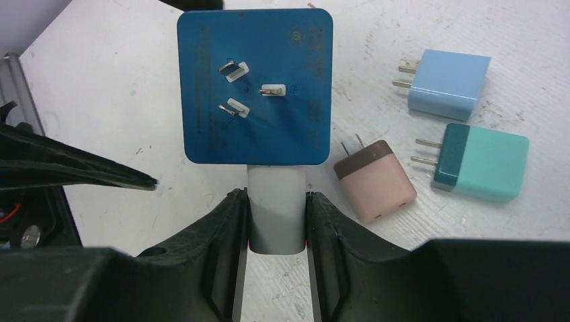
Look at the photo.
The point at (240, 123) lies at roughly 5 in from the camera.
The depth of the point at (17, 174) is 4 in.
As the crow flies, the point at (240, 123) to the point at (48, 267) is 3 in.
The z-distance from the camera to the point at (409, 125) is 9 in.
